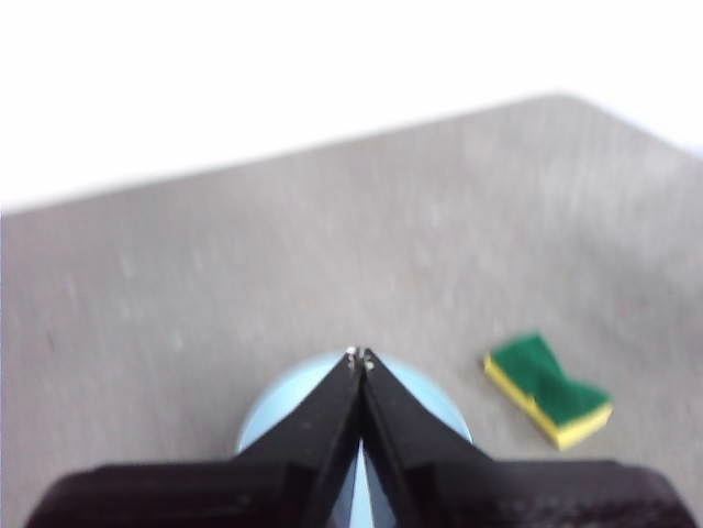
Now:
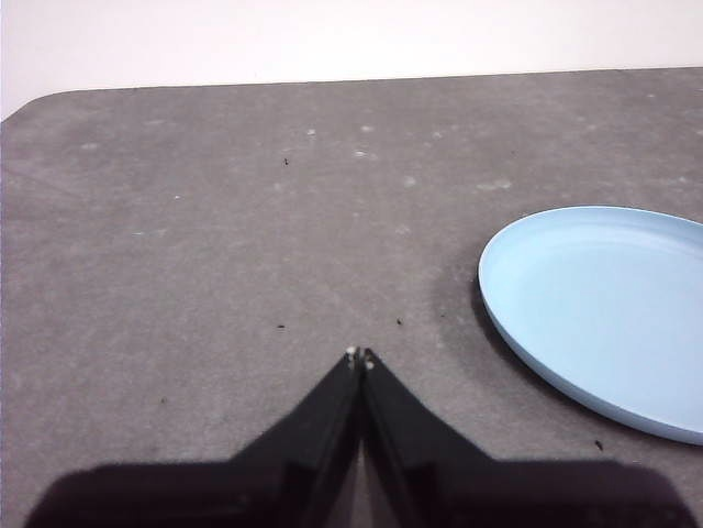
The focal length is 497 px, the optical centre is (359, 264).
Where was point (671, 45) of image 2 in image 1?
[386, 114]
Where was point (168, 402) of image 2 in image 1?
out of view
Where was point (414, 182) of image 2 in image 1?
[179, 338]
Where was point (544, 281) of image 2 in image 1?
hidden
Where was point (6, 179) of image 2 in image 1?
out of view
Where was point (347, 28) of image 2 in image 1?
[85, 145]
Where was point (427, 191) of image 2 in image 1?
[191, 349]
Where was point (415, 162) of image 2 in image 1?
[178, 308]
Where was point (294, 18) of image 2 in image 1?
[23, 146]
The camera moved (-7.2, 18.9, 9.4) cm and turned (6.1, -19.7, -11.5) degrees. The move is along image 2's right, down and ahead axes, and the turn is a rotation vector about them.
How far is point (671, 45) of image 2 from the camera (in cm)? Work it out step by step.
Same point in image 1: (386, 114)
Lens distortion: small
With the camera's turn undone = (386, 114) rotated by (-6.1, 19.7, 11.5) degrees = (591, 186)
Shift in y = 186 − 45 = 141 px
Pixels from centre = 186 − 264 = -78 px
Depth = (focal length × move down − pixels from centre × move ahead) ÷ shift = (497 × 18.9 − (-78) × 9.4) ÷ 141 = (9393.3 − (-733.2)) ÷ 141 = 10126.5 ÷ 141 = 71.8 cm
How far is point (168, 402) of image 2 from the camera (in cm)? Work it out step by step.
Same point in image 1: out of view, so can't triangulate
Depth by eye ≈ 25.7 cm
